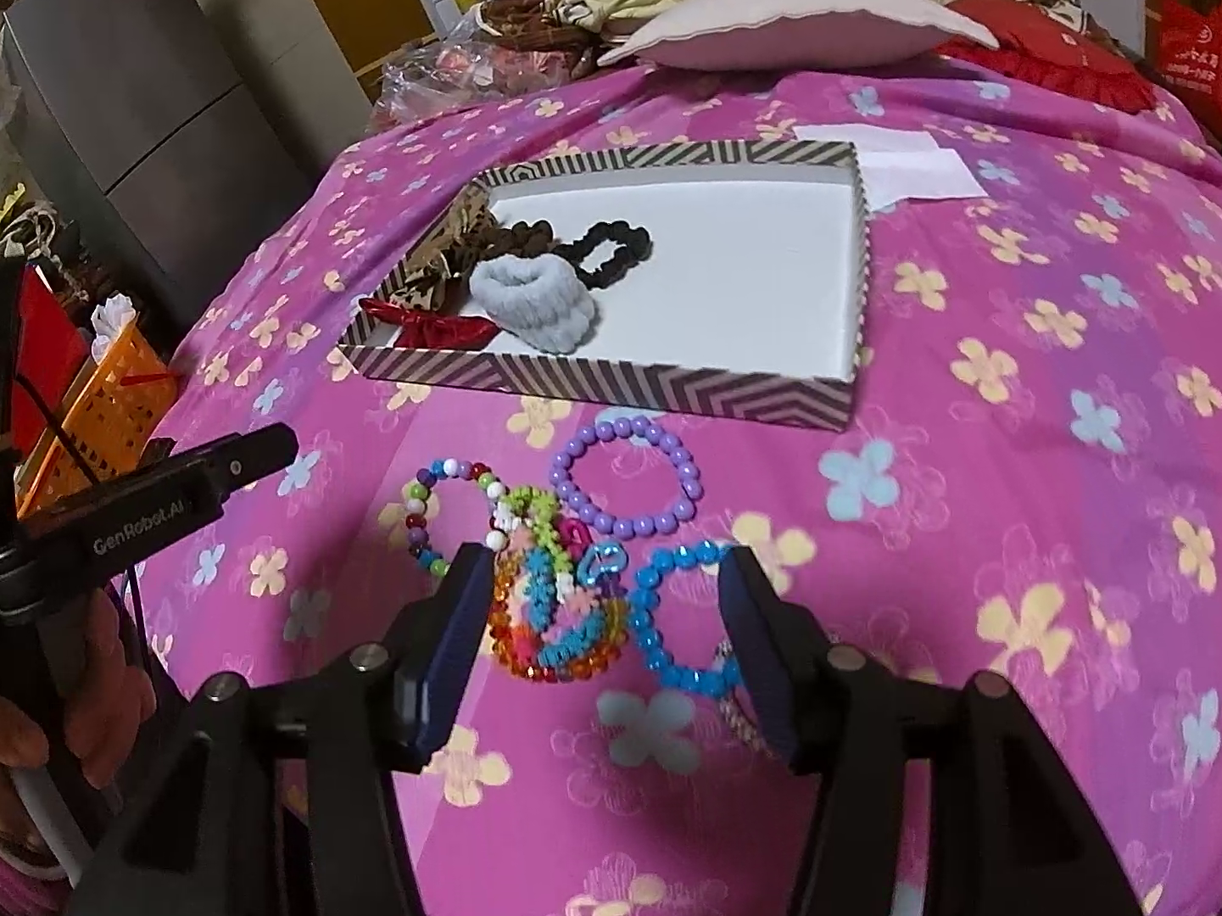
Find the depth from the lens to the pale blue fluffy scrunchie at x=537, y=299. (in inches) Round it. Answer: The camera's distance to the pale blue fluffy scrunchie at x=537, y=299 comes out to 11in.
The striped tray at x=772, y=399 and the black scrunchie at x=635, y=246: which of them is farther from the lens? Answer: As for the striped tray at x=772, y=399 and the black scrunchie at x=635, y=246, the farther away is the black scrunchie.
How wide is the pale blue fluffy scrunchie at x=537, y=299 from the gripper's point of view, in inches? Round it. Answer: A gripper closing on the pale blue fluffy scrunchie at x=537, y=299 needs an opening of about 2in.
